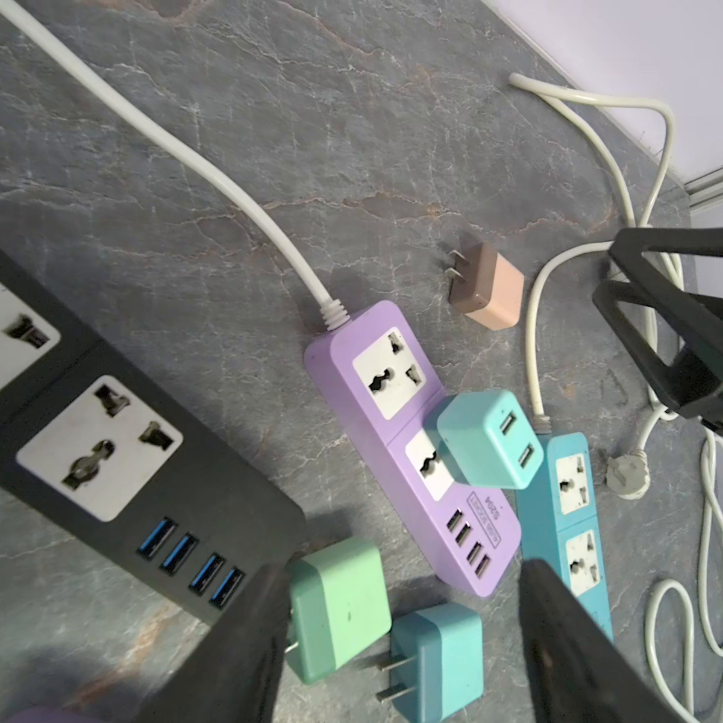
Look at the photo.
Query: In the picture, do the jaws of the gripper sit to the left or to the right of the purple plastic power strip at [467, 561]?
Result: left
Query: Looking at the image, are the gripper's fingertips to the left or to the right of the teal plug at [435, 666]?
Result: left
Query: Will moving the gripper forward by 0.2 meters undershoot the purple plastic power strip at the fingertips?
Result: no
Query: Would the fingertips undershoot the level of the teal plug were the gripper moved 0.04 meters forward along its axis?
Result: yes
